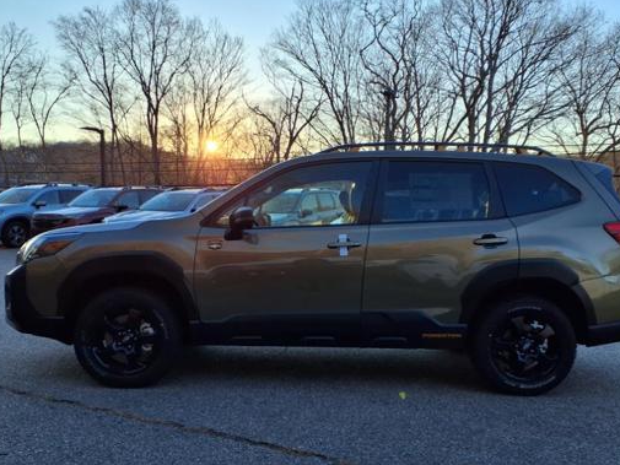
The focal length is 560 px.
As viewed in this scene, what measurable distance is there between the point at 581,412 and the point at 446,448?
1.21 m

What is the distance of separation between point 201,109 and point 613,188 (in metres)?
51.3

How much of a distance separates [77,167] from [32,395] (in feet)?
166

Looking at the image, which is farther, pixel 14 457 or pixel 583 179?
pixel 583 179

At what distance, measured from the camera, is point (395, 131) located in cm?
3892

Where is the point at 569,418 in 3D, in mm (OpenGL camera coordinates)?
(1733, -1248, -3656)

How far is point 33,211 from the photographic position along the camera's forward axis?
15493mm

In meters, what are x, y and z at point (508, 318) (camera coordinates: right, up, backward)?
(1.46, -0.63, -4.04)

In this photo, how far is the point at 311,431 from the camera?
3.45 meters

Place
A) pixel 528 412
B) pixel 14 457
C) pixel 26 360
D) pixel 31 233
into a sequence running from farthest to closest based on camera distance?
pixel 31 233
pixel 26 360
pixel 528 412
pixel 14 457

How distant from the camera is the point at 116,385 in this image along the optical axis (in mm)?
4208

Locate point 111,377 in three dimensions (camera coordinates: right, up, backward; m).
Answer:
(-1.50, -1.10, -4.20)

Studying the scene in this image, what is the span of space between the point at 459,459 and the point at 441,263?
1.40 metres

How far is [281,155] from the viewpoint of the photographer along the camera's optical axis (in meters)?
43.8

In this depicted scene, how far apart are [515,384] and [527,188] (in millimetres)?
1462

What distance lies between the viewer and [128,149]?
56.0 metres

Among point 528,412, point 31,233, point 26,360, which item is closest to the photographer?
point 528,412

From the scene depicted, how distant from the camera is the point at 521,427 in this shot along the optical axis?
11.5ft

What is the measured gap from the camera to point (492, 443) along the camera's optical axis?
10.8 ft

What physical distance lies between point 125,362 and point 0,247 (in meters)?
13.8

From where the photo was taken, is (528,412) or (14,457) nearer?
(14,457)

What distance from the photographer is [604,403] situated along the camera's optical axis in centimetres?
394
